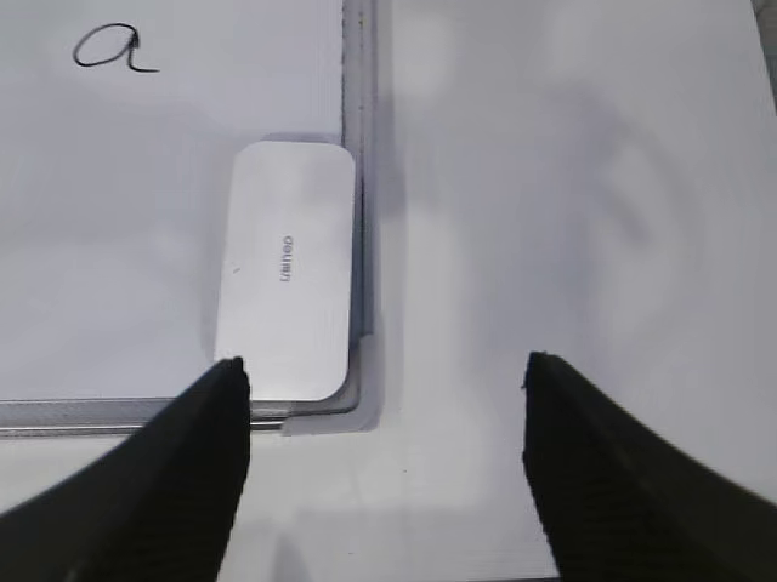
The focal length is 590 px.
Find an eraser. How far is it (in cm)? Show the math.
Position in the image: (289, 269)
Endpoints: (279, 401), (290, 141)
Size in pixels = sqrt((290 - 279)**2 + (401 - 141)**2) = 260 px
True size ~ 13.6 cm
Distance from the camera = focal length * true size / size in pixels = 590 * 13.6 / 260 = 30.9 cm
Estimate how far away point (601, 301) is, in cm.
33.0
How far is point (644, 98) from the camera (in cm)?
36.4
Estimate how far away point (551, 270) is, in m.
0.333
